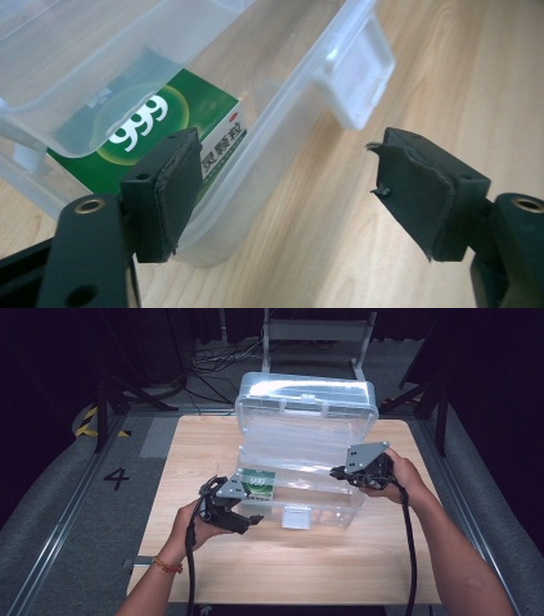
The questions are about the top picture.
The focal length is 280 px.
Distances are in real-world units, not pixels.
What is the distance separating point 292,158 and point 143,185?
0.545ft

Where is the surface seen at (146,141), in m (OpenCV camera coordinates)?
(-0.068, -0.007, 0.150)

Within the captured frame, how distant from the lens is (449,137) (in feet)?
0.77

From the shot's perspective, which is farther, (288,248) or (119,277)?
(288,248)

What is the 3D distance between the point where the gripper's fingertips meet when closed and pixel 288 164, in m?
0.12

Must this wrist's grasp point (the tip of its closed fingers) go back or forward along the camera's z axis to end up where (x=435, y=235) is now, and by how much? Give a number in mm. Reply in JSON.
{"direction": "back", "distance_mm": 35}

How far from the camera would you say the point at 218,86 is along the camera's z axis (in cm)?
26.9

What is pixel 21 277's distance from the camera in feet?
0.19

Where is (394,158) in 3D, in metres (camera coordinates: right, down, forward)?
(0.041, 0.001, 0.093)

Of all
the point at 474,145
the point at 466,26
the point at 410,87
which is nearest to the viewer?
the point at 474,145

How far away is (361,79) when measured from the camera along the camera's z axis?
7.44 inches

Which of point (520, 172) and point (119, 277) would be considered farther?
point (520, 172)

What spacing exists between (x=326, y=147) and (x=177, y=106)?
126 millimetres

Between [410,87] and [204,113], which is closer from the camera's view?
[204,113]

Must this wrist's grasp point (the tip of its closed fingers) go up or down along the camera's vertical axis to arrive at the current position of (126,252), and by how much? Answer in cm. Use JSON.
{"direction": "down", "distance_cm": 1.9}

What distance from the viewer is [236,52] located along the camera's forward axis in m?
0.29

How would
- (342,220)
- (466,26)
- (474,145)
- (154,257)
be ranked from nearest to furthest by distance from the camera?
(154,257) < (342,220) < (474,145) < (466,26)

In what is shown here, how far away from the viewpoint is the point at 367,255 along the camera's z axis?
0.632ft

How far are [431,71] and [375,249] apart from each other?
184 millimetres

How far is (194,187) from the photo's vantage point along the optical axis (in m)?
0.10

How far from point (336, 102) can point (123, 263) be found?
0.15 m

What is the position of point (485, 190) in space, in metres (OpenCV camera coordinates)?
(0.054, 0.009, 0.069)

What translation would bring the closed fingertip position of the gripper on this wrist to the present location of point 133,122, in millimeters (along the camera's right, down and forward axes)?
(-87, -20, 44)

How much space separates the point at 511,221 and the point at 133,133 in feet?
0.53

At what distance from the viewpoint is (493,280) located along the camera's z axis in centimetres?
6.3

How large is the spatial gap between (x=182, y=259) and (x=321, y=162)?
0.13 meters

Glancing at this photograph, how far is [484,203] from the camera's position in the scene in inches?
2.78
